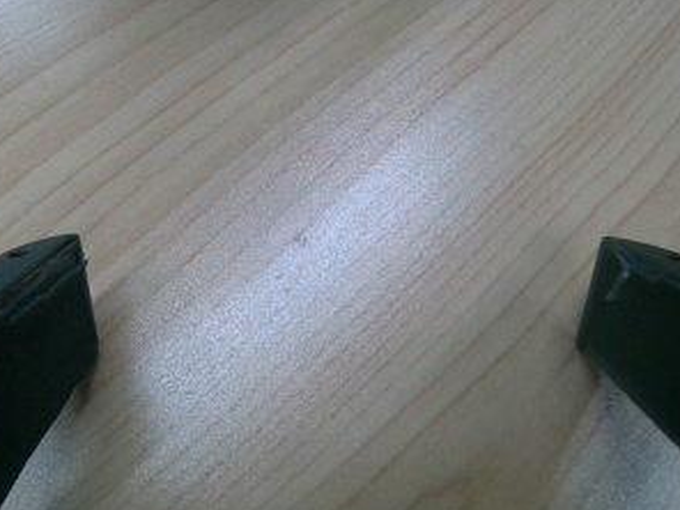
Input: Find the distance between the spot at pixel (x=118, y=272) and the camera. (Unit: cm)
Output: 9.9 centimetres
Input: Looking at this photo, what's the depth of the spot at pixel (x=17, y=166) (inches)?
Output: 4.2 inches
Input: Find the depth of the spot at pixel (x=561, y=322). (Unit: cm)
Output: 10.3 centimetres
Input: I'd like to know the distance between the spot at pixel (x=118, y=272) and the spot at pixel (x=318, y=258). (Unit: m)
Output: 0.041 metres
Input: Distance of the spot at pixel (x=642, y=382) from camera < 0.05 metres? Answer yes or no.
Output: no
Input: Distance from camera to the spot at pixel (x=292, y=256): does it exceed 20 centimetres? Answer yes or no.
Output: no
